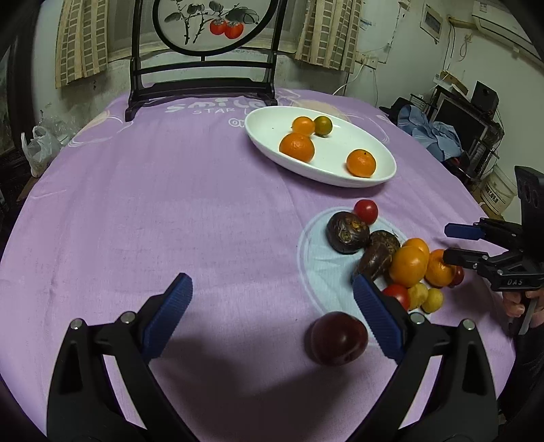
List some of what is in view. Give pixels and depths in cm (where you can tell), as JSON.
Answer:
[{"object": "white oval plate", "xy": [380, 167], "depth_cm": 30.8}, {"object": "dark plum", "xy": [339, 337], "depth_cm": 10.5}, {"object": "plastic bag", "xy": [37, 149]}, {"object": "round painted screen", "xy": [203, 24]}]

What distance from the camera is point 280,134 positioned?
33.8 cm

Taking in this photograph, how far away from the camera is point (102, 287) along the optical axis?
12.2 centimetres

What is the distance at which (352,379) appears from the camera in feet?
0.358

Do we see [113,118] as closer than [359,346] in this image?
No

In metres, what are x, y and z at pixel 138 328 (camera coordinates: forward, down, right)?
(0.061, 0.045, -0.053)

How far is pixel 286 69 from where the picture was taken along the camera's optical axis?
94.1cm

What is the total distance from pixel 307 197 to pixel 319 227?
4.5 centimetres

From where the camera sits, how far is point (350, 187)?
0.242 meters

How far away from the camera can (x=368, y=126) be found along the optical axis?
0.462 meters

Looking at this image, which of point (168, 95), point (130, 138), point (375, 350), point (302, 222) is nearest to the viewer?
point (375, 350)

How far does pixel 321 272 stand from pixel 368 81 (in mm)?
1402

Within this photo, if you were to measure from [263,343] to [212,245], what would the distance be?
0.302 feet

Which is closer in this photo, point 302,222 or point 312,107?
point 302,222

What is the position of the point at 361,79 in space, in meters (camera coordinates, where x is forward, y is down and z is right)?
(1.034, -0.872, 0.570)

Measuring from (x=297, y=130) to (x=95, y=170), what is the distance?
317mm

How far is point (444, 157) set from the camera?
2.479ft

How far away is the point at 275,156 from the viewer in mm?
240
